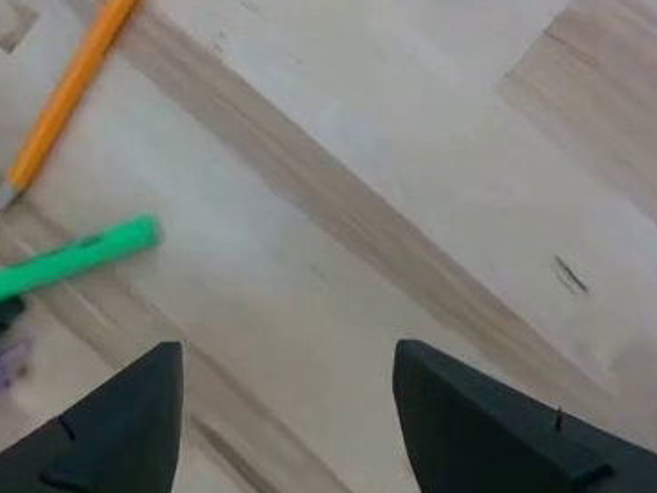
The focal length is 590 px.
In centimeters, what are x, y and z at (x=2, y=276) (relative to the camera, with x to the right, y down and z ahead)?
(-10.8, 1.0, 18.1)

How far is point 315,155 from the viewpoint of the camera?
189 millimetres

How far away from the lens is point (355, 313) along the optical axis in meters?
0.188

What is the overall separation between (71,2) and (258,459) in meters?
0.166

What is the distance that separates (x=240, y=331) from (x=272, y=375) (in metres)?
0.018

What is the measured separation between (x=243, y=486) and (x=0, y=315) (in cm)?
10.0

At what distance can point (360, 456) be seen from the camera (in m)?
0.188

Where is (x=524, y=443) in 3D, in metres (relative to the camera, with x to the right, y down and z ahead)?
(0.023, 0.023, 0.071)

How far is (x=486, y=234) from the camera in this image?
18.7cm

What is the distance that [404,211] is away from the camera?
18.8cm

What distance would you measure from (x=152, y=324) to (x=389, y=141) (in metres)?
0.097

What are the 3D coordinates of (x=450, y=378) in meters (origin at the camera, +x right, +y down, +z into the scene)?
(0.018, 0.020, 0.091)

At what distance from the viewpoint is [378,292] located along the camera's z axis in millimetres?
188

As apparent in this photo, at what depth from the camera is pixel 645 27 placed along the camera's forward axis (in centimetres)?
18.7

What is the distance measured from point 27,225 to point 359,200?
113 millimetres

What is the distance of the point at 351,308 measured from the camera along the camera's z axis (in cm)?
18.8

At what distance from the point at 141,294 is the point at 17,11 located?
10.7cm

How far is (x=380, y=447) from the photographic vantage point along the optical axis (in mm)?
188
